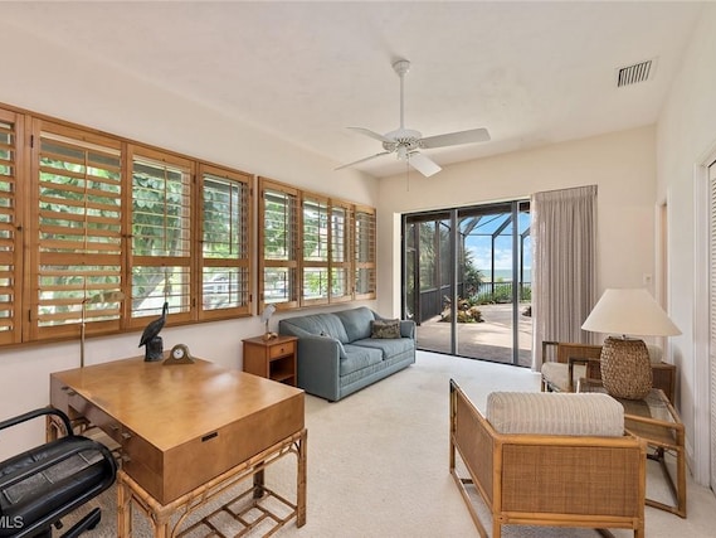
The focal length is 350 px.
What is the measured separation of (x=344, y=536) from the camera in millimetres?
1830

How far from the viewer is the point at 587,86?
3215mm

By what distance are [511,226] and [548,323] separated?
1.50 metres

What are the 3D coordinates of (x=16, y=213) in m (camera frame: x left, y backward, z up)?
(2.27, -2.17, 0.37)

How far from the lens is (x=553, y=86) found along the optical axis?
3.18 meters

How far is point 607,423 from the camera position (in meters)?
1.63

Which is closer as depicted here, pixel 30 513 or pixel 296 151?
pixel 30 513

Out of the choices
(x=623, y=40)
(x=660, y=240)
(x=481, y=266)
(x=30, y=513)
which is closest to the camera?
(x=30, y=513)

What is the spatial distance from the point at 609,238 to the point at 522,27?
9.93 feet

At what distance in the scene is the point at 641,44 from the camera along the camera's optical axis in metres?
2.63

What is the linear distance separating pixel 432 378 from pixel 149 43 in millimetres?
4453

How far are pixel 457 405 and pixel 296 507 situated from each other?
1.15m

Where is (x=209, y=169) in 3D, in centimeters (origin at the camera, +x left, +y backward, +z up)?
(150, -340, 100)

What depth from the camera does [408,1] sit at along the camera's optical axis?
6.99 ft

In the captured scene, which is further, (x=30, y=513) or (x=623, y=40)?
(x=623, y=40)

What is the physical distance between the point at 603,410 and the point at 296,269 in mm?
3443

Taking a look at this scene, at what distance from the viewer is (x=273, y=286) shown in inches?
163

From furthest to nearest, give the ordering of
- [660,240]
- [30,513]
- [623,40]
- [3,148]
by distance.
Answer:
[660,240], [623,40], [3,148], [30,513]

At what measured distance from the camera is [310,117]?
12.1 feet

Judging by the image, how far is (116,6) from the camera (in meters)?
2.08

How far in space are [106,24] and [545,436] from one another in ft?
11.6

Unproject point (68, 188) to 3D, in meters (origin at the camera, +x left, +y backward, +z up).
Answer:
(2.12, -2.41, 0.59)

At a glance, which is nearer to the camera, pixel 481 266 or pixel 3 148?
pixel 3 148
